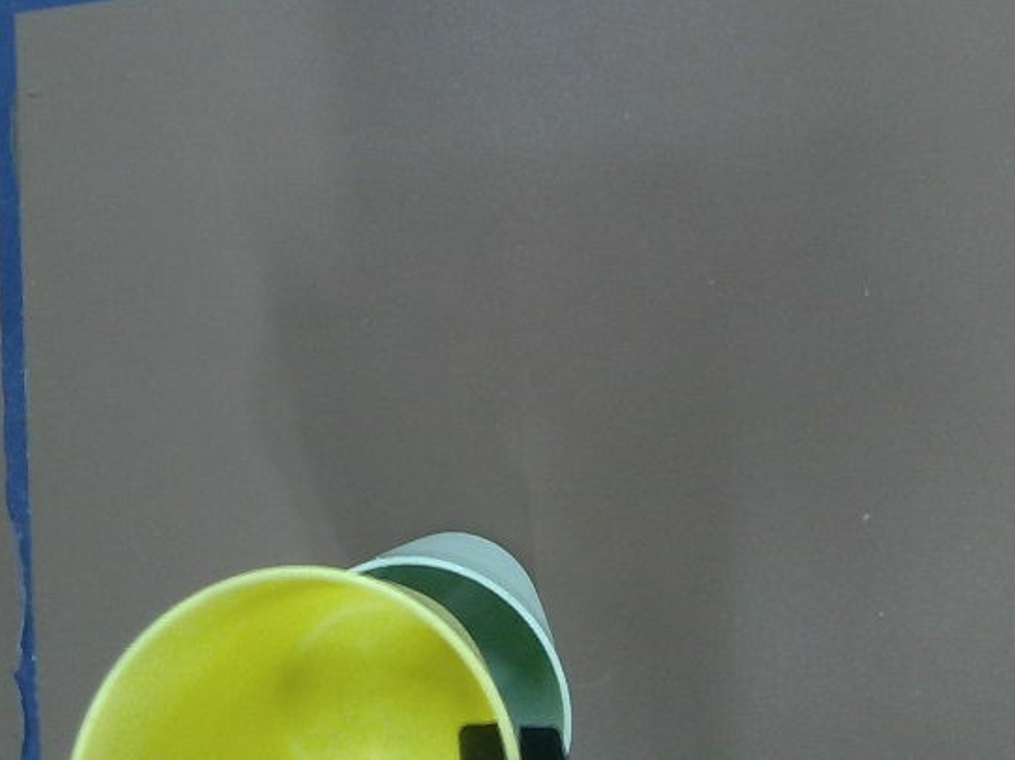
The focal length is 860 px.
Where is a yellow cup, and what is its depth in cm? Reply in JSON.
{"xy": [283, 661], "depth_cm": 21.2}
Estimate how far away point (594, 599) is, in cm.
30.1
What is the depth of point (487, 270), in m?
0.310
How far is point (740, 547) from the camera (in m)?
0.295
